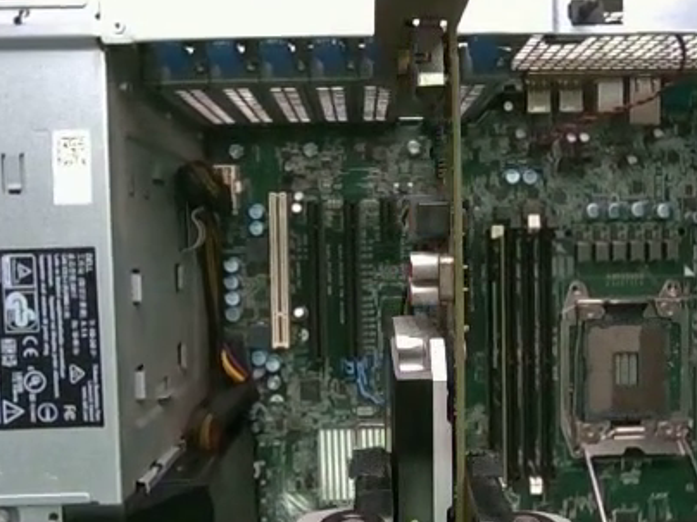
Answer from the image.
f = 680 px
Locate the square chip socket with one point. If something is missing from the image, reply "NOT_FOUND".
column 625, row 367
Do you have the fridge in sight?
No.
Range to the surface at column 578, row 180? Give it in centimeters.
38.4 centimetres.
How far do you reckon the surface at column 582, row 204 is from the surface at column 544, row 181? Give it in centimeters.
2.6 centimetres.
